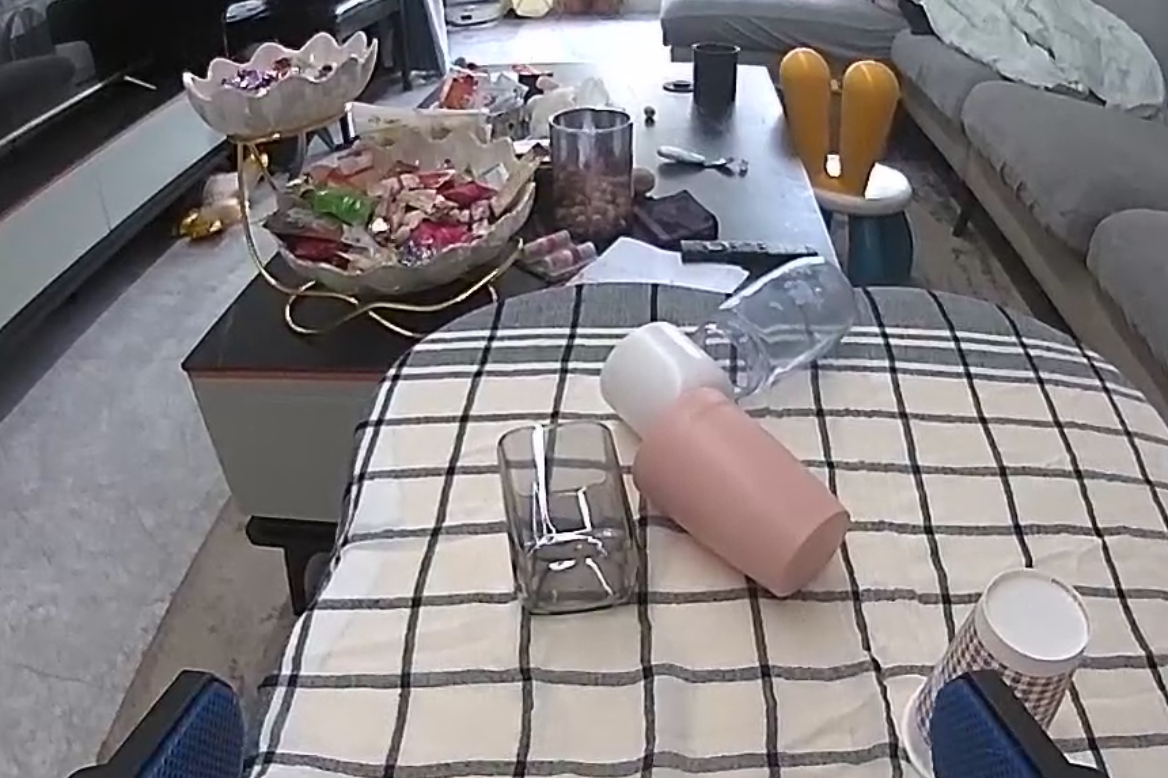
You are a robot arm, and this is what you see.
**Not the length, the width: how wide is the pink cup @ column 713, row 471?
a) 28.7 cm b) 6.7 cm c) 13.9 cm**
b

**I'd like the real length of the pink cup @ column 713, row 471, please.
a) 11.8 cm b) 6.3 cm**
a

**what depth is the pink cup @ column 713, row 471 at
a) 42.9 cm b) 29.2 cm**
a

